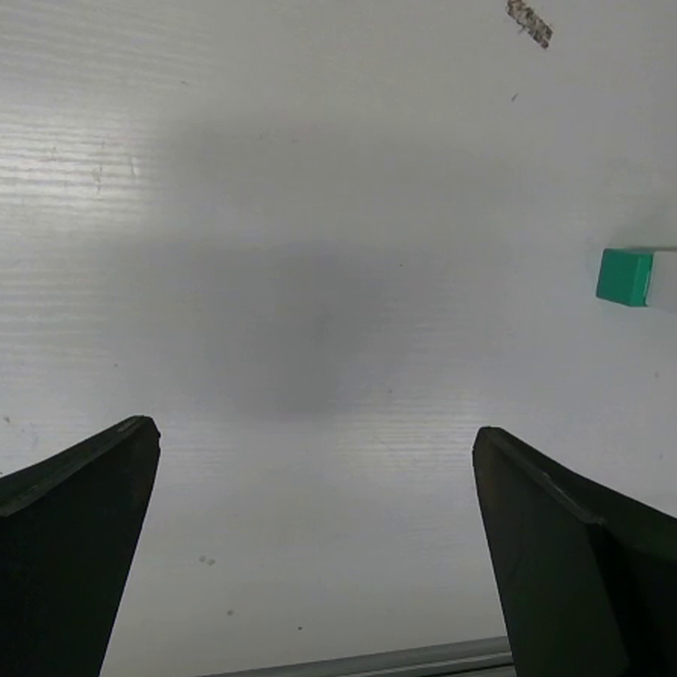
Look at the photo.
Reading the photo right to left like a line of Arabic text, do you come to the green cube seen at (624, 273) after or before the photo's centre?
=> Before.
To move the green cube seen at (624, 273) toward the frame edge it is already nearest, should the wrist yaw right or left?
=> Left.
